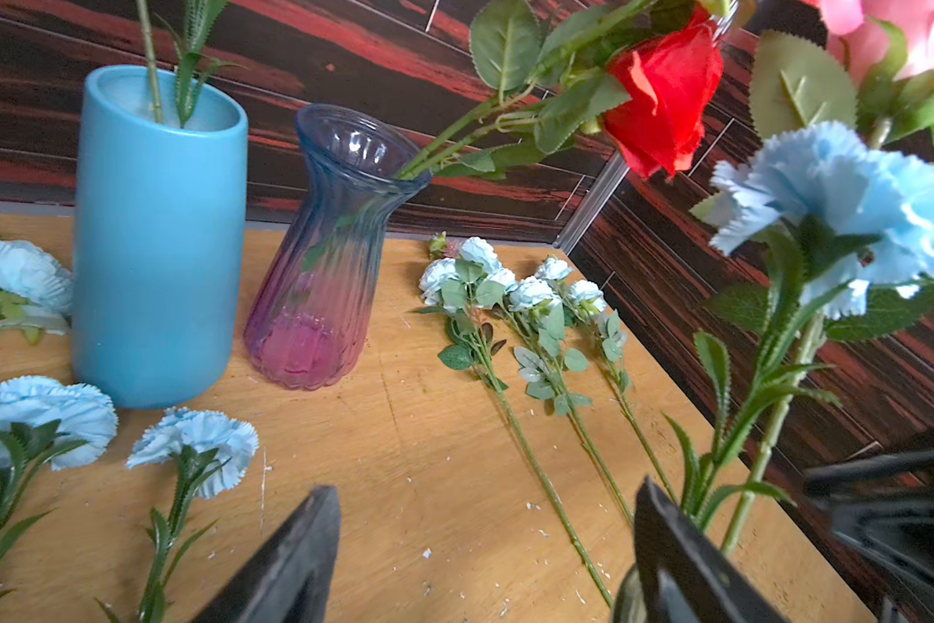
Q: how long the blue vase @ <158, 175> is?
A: Around 21.8 cm.
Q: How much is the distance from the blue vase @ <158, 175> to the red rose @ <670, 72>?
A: Around 25.7 cm.
